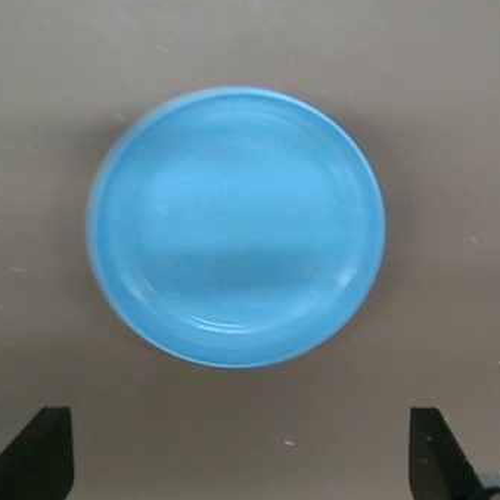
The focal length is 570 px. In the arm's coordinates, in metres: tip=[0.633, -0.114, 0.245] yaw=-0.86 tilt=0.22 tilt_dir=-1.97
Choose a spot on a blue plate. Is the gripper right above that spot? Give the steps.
Blue plate: at (236, 221)
Spot straight below the gripper: (229, 194)
Gap right in the image ≈ 0.004 m
Gap up in the image ≈ -0.020 m
Image right, in the arm's axes = (cos(yaw), sin(yaw)) = (cos(-0.86), sin(-0.86)) = (0.652, -0.758)
Image up, in the arm's axes = (-sin(yaw), cos(yaw)) = (0.758, 0.652)
Move = gap right * image right + gap up * image up = 0.004 * (0.652, -0.758) + (-0.020) * (0.758, 0.652) = (-0.013, -0.016) m
Target = tip + move = (0.633, -0.114) + (-0.013, -0.016) = (0.620, -0.130) m
Length of the move = sqrt((-0.013)^2 + (-0.016)^2) = 0.021 m
Lined up (within 0.02 m)? 0.021 >= 0.02, so no
